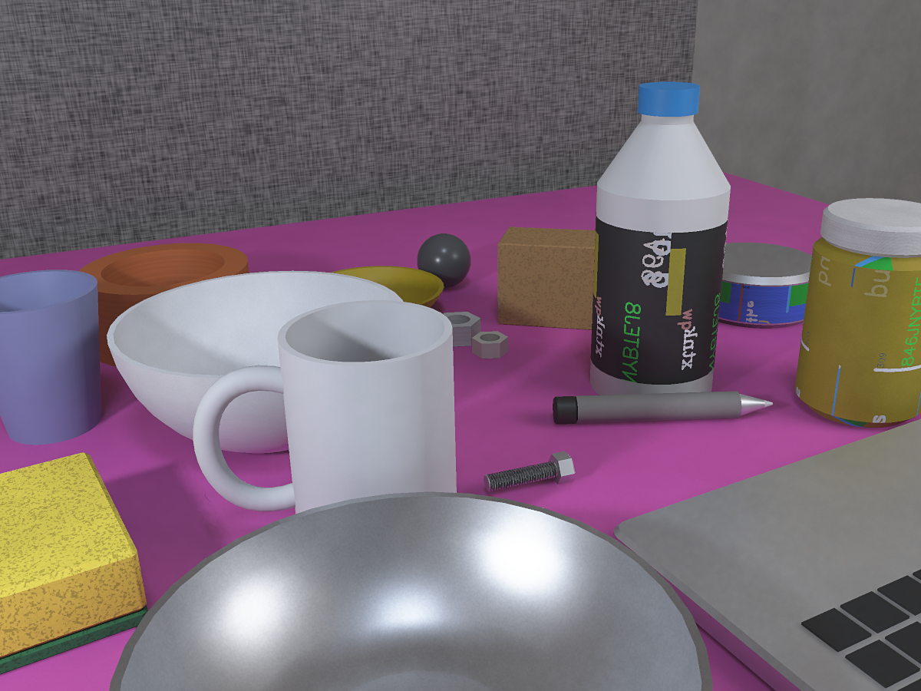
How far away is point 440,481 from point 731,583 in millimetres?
116

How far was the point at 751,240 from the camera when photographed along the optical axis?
789 millimetres

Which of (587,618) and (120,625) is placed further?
(120,625)

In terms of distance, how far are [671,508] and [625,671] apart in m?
0.11

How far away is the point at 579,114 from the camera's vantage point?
1032mm

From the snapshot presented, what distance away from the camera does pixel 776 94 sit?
1794 millimetres

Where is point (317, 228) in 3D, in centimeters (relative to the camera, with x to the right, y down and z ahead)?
(-13.0, -10.6, 85.1)

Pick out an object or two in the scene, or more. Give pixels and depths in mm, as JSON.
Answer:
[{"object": "mug", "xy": [348, 407], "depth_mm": 344}, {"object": "marker", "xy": [654, 407], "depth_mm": 484}]

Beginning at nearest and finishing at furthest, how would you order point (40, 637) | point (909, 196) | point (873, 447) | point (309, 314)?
point (40, 637)
point (309, 314)
point (873, 447)
point (909, 196)

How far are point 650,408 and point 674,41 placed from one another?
68.9 centimetres

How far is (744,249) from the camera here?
64.9 centimetres

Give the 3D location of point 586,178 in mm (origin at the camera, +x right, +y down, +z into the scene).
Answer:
(143, -190, 1065)

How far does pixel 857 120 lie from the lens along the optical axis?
1.90 metres

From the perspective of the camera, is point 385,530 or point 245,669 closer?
point 245,669

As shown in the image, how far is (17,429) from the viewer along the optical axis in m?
0.48

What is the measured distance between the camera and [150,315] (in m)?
0.50

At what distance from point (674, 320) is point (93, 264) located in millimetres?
370

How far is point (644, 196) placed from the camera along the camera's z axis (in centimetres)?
46.4
